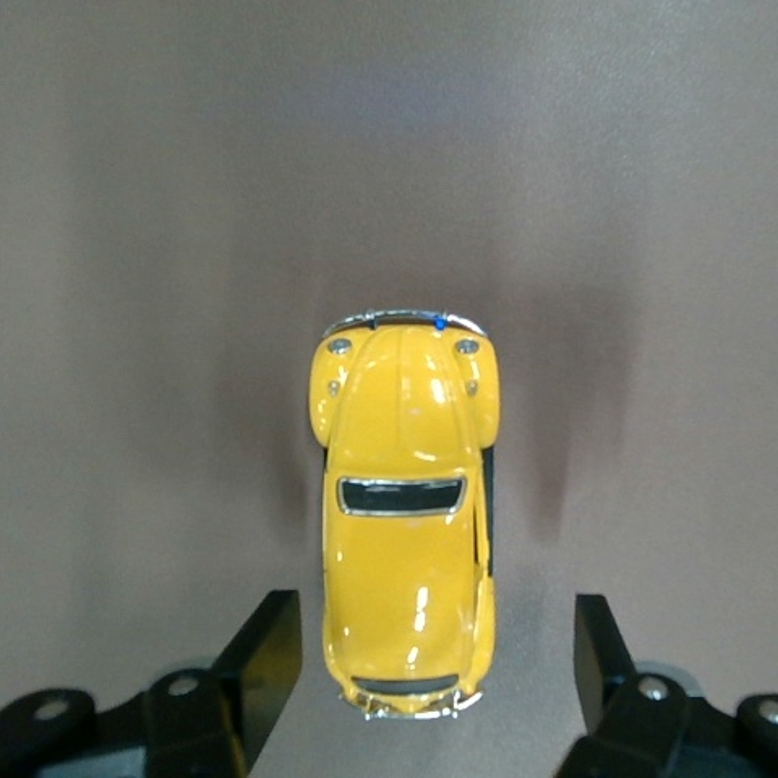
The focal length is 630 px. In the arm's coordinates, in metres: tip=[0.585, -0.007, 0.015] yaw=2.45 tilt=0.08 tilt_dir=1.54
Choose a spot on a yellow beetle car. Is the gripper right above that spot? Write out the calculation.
Yellow beetle car: at (402, 404)
Spot straight below the gripper: (442, 619)
Error right in the image: about -0.008 m
Error up in the image: about 0.060 m
Image right, in the arm's axes = (cos(yaw), sin(yaw)) = (cos(2.45), sin(2.45)) = (-0.770, 0.638)
Image up, in the arm's axes = (-sin(yaw), cos(yaw)) = (-0.638, -0.770)
Move = error right * image right + error up * image up = -0.008 * (-0.770, 0.638) + 0.060 * (-0.638, -0.770) = (-0.032, -0.051) m
New position = tip + move = (0.585, -0.007) + (-0.032, -0.051) = (0.553, -0.058) m
Distance to move = sqrt((-0.032)^2 + (-0.051)^2) = 0.060 m
Lined up (within 0.02 m)? 0.060 >= 0.02, so no
